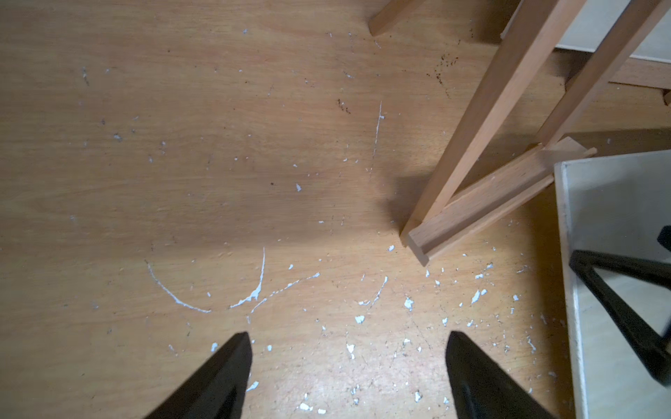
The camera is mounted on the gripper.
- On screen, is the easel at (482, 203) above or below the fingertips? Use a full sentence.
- The easel at (482, 203) appears above the fingertips in the image.
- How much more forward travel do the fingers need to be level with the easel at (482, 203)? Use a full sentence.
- Counting only the direction the gripper points, the easel at (482, 203) is ahead of the jaw tips by 13 centimeters.
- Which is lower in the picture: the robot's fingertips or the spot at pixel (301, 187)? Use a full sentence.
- The robot's fingertips are lower in the picture.
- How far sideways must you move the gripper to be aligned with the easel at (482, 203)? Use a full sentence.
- To be in line with the easel at (482, 203), the fingertips should slide 12 centimeters right.
